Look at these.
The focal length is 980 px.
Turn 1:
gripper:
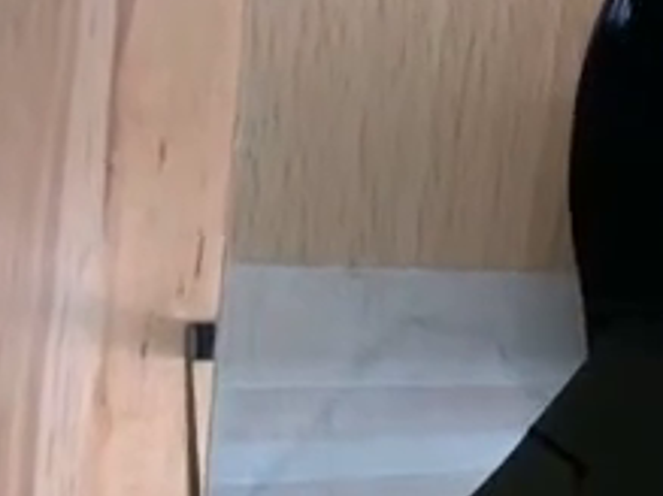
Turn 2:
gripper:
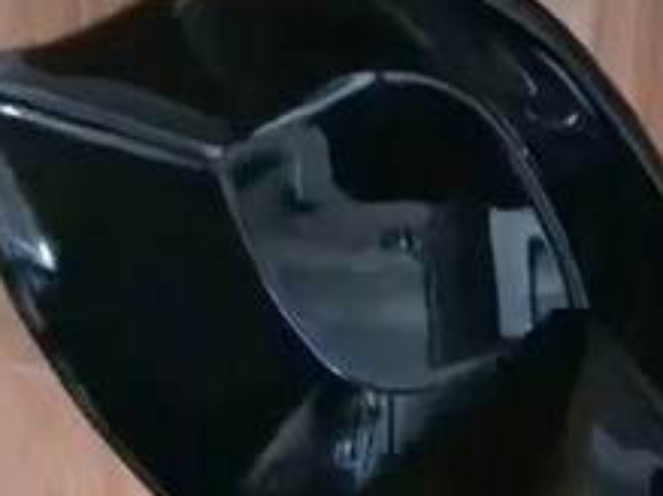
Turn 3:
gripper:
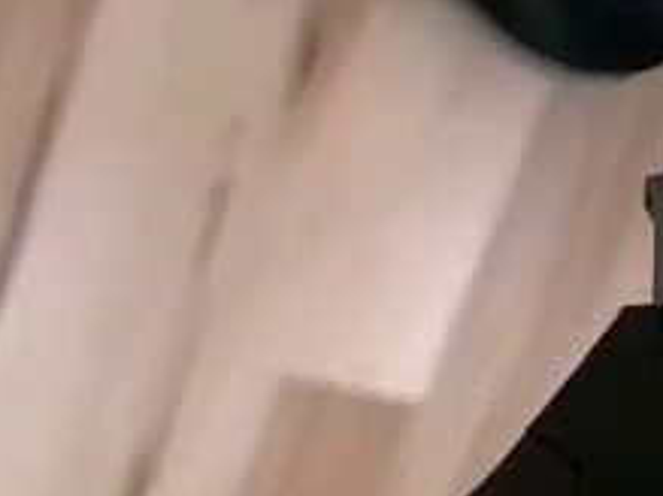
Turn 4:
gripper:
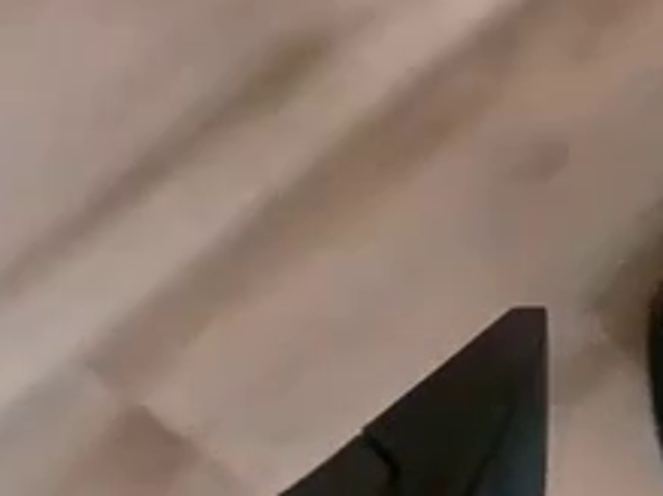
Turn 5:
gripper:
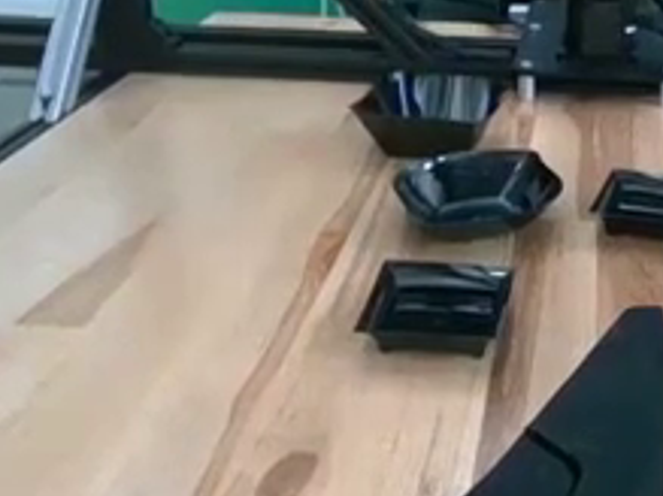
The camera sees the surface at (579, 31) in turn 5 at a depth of 71.2 cm.
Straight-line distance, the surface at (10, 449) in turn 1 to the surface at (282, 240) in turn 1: 17.2 cm.
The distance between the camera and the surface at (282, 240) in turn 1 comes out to 15.5 cm.
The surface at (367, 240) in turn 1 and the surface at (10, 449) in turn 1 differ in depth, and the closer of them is the surface at (367, 240) in turn 1.
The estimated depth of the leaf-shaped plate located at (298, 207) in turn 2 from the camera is 12.5 cm.
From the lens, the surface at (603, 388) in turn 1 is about 8.0 cm away.
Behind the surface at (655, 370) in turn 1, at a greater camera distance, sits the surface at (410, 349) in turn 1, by 7.8 cm.
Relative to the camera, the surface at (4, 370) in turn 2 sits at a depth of 17.5 cm.
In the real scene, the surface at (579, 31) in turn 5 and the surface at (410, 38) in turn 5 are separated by 12.7 cm, point to point.
